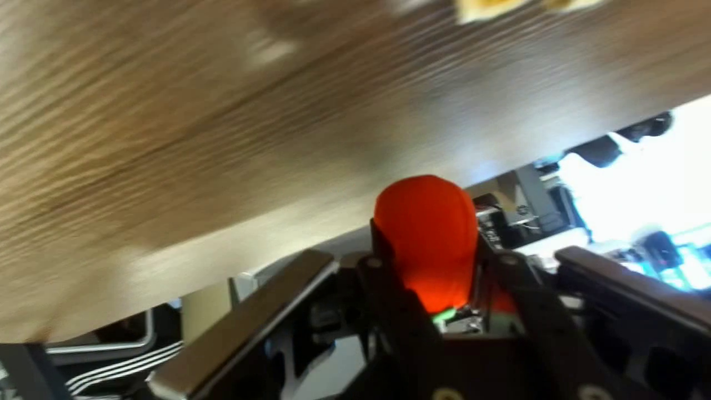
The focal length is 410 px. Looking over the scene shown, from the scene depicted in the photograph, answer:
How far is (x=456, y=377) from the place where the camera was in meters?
0.076

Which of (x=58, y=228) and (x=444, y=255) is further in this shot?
(x=58, y=228)

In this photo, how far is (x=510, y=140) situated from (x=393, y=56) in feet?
0.338

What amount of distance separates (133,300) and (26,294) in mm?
67

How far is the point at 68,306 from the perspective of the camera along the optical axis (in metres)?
0.276

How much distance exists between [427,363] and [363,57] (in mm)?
94

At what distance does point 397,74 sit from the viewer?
143 millimetres

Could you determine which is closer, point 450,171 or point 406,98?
point 406,98

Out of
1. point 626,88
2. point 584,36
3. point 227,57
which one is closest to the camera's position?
point 227,57

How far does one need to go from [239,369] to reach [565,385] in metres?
0.067

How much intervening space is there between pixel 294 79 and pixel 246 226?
116mm

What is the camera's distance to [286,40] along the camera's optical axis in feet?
0.385

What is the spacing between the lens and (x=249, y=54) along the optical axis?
119 mm

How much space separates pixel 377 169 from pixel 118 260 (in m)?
0.152

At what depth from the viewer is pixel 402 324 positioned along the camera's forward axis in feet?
0.304

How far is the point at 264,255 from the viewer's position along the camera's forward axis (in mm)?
275

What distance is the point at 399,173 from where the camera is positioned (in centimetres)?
21.3

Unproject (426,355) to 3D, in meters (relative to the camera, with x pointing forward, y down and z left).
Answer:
(0.082, 0.031, -0.014)

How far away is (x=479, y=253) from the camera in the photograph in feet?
0.453

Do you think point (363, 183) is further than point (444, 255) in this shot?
Yes

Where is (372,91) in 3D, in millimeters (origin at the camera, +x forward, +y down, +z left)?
(148, -40, -6)

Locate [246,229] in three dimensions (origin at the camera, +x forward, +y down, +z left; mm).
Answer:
(231, 16, 61)

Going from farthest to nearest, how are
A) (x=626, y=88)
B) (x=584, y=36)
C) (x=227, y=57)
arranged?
1. (x=626, y=88)
2. (x=584, y=36)
3. (x=227, y=57)
